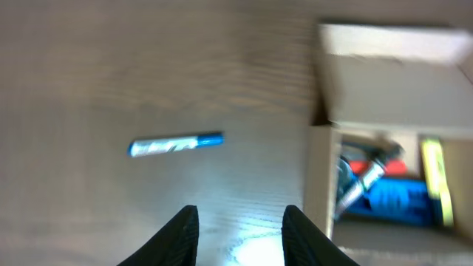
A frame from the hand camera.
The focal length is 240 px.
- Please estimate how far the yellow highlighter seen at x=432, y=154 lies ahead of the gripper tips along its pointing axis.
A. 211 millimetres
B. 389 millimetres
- A.
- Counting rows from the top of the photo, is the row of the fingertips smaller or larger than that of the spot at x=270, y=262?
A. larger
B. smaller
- B.
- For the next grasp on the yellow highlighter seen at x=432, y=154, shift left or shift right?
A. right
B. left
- A.
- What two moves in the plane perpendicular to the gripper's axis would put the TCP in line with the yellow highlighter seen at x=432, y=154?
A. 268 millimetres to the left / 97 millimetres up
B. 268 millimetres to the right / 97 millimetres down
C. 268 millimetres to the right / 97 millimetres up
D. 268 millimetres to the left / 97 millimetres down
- B.
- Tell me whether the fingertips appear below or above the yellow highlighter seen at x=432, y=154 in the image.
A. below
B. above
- A.
